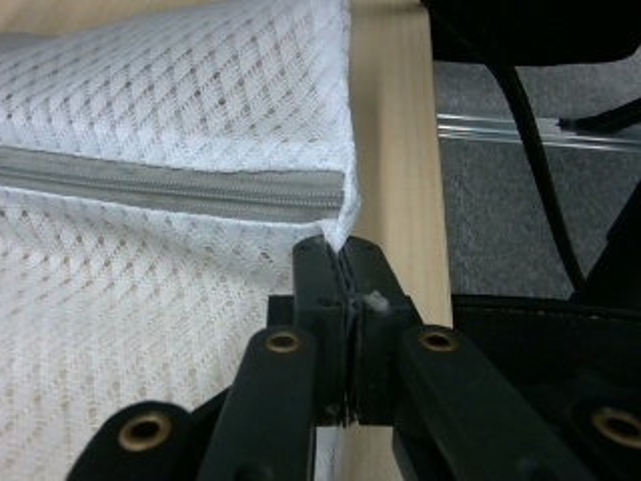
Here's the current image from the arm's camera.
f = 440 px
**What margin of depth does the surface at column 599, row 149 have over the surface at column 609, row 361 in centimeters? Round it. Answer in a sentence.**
From the viewpoint, the surface at column 599, row 149 is farther than the surface at column 609, row 361 by approximately 90 cm.

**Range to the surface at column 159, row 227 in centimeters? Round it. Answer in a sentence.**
The surface at column 159, row 227 is at a depth of 13 cm.

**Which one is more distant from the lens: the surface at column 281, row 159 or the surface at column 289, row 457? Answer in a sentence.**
Measured from the camera, the farther of the surface at column 281, row 159 and the surface at column 289, row 457 is the surface at column 281, row 159.

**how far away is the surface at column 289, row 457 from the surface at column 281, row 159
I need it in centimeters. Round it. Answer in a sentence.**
The direct distance between the surface at column 281, row 159 and the surface at column 289, row 457 works out to 10 cm.

